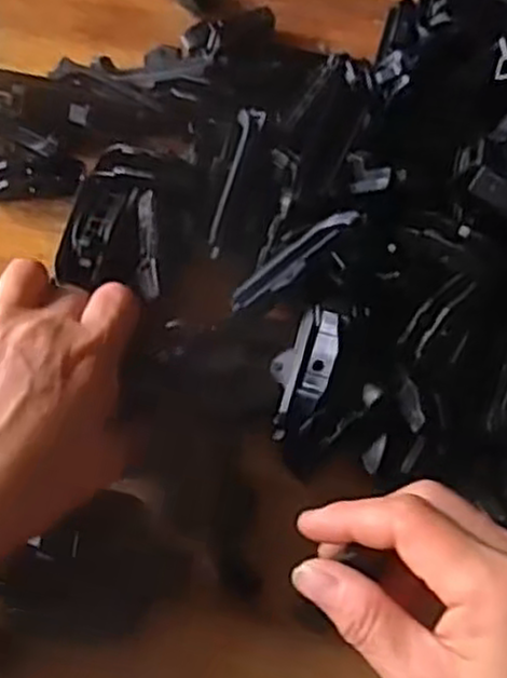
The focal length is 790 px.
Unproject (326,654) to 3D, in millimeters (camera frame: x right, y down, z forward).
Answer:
(29, 128, 310)

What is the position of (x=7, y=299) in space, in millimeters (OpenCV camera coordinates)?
(-95, -15, 295)

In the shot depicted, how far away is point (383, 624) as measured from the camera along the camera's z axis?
0.850ft

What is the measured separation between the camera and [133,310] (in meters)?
0.31

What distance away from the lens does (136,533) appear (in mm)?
315

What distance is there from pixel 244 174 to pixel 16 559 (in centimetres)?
20.4

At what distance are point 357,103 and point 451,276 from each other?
9.7 centimetres

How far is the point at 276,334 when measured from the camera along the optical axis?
14.53 inches

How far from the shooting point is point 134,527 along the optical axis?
316 mm

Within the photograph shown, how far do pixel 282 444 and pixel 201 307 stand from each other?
0.252ft

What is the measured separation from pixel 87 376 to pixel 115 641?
0.11 metres

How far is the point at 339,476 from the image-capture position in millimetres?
337

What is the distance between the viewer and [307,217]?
1.221ft

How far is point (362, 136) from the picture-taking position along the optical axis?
1.305 feet

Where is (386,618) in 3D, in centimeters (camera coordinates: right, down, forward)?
(4.3, 9.3, 25.9)

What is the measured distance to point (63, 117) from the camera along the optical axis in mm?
409

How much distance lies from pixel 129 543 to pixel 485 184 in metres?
0.21

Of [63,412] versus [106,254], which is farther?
[106,254]

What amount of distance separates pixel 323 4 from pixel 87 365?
311mm
